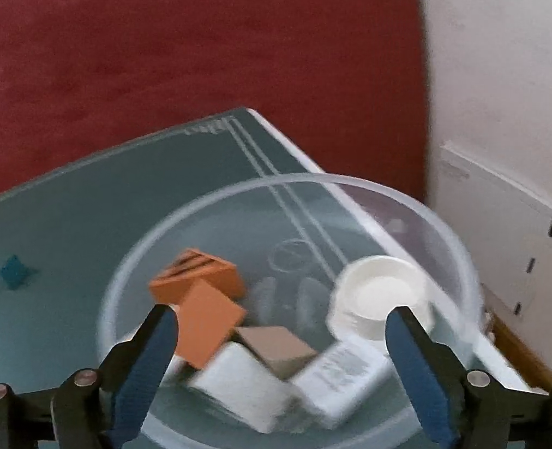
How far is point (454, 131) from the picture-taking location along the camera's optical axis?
2.607ft

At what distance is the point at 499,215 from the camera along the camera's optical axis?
0.714m

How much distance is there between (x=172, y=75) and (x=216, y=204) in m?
0.431

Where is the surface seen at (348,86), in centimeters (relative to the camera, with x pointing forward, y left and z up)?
(69.1, -16.0, 30.7)

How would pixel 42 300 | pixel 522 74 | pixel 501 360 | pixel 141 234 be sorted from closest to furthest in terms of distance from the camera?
pixel 501 360 < pixel 42 300 < pixel 141 234 < pixel 522 74

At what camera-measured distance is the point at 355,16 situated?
0.612 meters

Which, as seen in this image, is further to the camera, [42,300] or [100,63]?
[100,63]

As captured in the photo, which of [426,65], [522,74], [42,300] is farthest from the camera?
[426,65]

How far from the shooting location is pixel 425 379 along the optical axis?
7.6 cm

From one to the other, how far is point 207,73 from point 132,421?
63.6 cm

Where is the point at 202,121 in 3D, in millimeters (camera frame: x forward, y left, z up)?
(564, 131, 181)

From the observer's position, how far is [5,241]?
34.9 cm

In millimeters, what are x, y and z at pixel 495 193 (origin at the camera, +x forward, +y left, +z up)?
(711, -549, 75)

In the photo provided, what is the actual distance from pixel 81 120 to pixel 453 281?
66.6 cm

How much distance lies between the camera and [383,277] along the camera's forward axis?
19.4 cm

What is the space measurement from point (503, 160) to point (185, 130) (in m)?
0.704

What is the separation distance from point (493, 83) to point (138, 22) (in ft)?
2.509

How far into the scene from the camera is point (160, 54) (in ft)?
1.809

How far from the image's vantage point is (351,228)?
0.877 ft

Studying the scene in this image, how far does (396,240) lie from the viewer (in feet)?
0.792

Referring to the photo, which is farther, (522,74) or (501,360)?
(522,74)

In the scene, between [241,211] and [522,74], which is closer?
[241,211]

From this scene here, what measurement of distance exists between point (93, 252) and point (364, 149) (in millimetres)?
661
